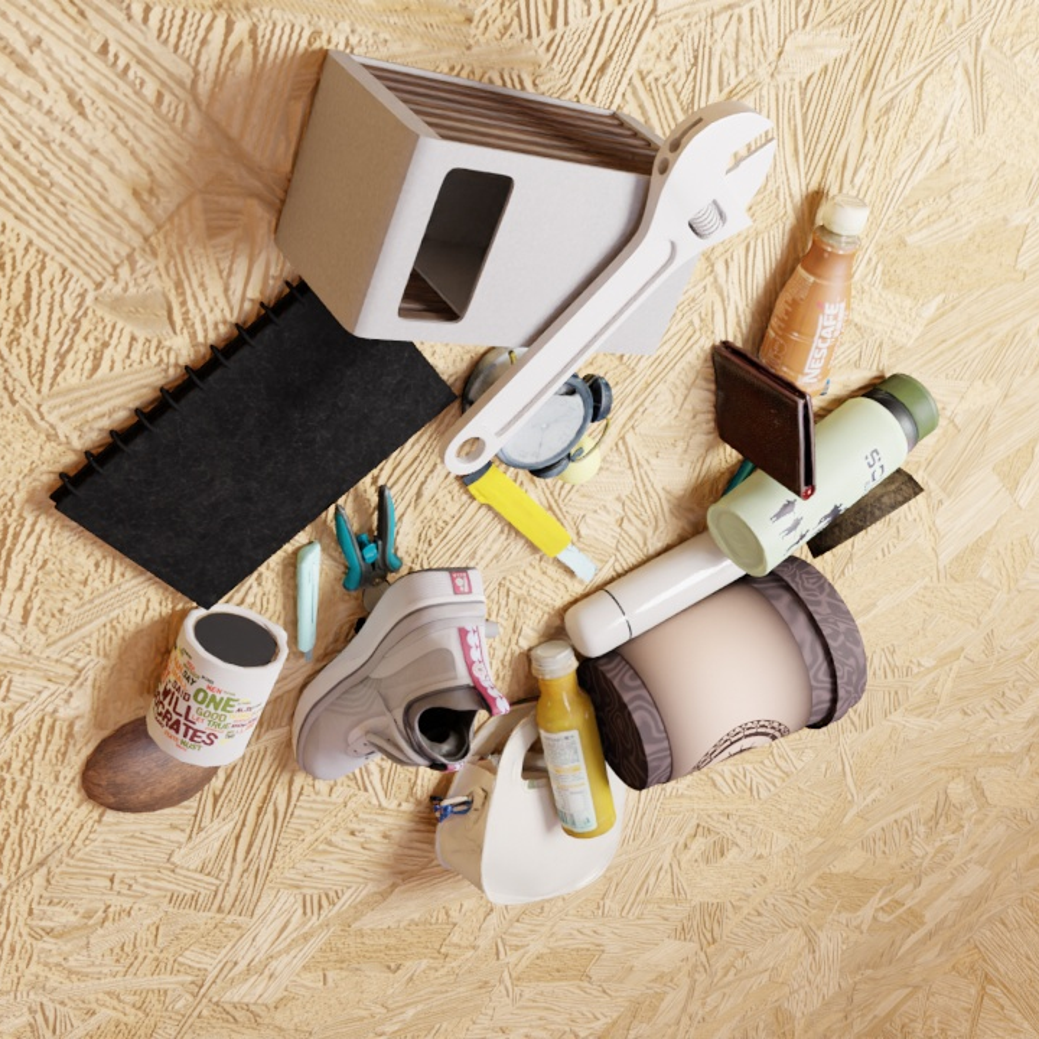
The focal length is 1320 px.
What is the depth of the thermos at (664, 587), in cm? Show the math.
Opposite edges: (569, 642), (722, 554)
Actual size across the view ≈ 16.0 cm
Size in pixels = √((722 − 569)² + (642 − 554)²) = 177 px
Distance from the camera = focal length × actual size ÷ size in pixels = 1320 × 16.0 ÷ 177 = 119.3 cm
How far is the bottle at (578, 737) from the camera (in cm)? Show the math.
Opposite edges: (547, 641), (592, 838)
Actual size across the view ≈ 18.4 cm
Size in pixels = √((592 − 547)² + (838 − 641)²) = 202 px
Distance from the camera = focal length × actual size ÷ size in pixels = 1320 × 18.4 ÷ 202 = 120.2 cm
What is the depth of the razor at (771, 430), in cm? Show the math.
Opposite edges: (779, 376), (779, 484)
Actual size across the view ≈ 9.5 cm
Size in pixels = 484 − 376 = 108 px
Distance from the camera = focal length × actual size ÷ size in pixels = 1320 × 9.5 ÷ 108 = 116.1 cm
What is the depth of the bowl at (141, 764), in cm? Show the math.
Opposite edges: (100, 741), (187, 800)
Actual size across the view ≈ 8.0 cm
Size in pixels = √((187 − 100)² + (800 − 741)²) = 105 px
Distance from the camera = focal length × actual size ÷ size in pixels = 1320 × 8.0 ÷ 105 = 100.6 cm
